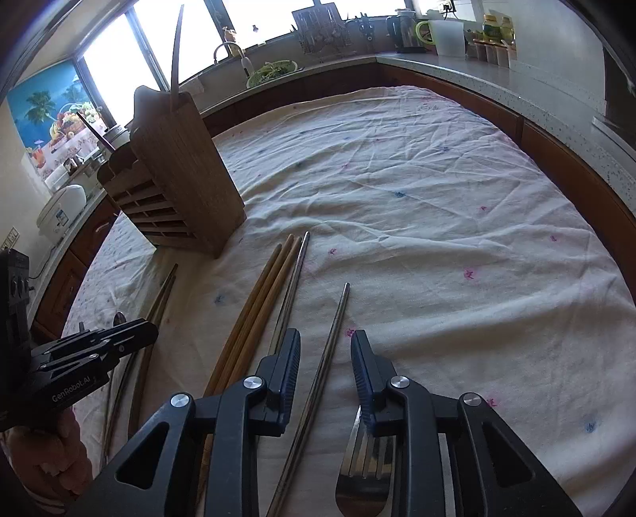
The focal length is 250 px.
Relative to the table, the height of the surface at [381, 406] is 0.040 meters.
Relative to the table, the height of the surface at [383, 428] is 0.041 meters.
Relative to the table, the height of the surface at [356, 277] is 0.000 meters.
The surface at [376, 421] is 0.043 meters above the table.
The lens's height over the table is 0.127 meters.
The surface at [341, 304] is 0.000 meters above the table.
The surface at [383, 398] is 0.039 meters above the table.
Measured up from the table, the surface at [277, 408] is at 0.050 meters.
